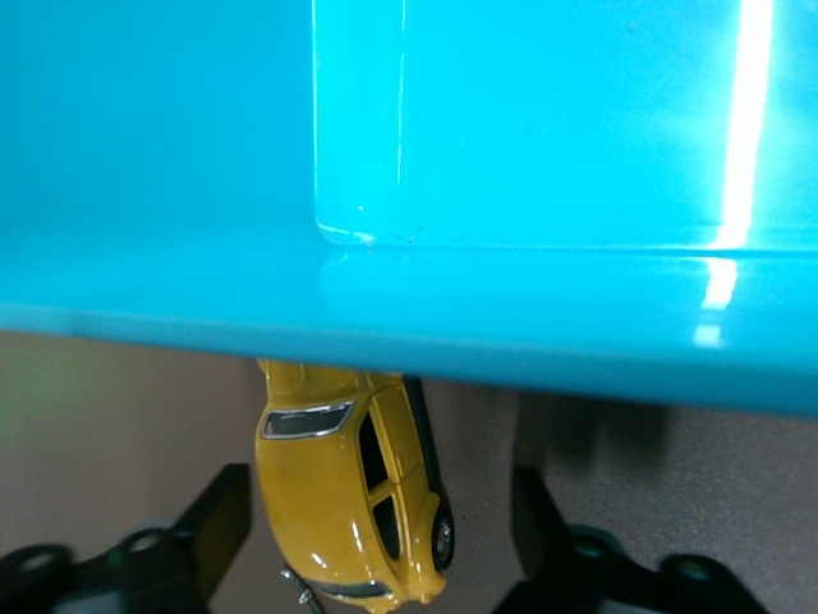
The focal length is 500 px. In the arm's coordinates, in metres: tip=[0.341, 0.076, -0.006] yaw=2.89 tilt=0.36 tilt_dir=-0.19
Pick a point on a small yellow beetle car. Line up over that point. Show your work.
Small yellow beetle car: pixel (354, 495)
Going straight down, the gripper lands at: (381, 499)
Gap right in the image ~ 0.006 m, ignoring height (the point only appears left of the landing spot because of the viewpoint)
Gap up in the image ~ 0.016 m
Image right, in the arm's axes = (cos(yaw), sin(yaw)) = (cos(2.89), sin(2.89)) = (-0.969, 0.249)
Image up, in the arm's axes = (-sin(yaw), cos(yaw)) = (-0.249, -0.969)
Move = gap right * image right + gap up * image up = 0.006 * (-0.969, 0.249) + 0.016 * (-0.249, -0.969) = (-0.010, -0.014) m
Goal = tip + move = (0.341, 0.076) + (-0.010, -0.014) = (0.331, 0.062) m
Length of the move = sqrt((-0.010)**2 + (-0.014)**2) = 0.017 m
Lined up to begin with (within 0.02 m)? 0.017 < 0.02, so yes
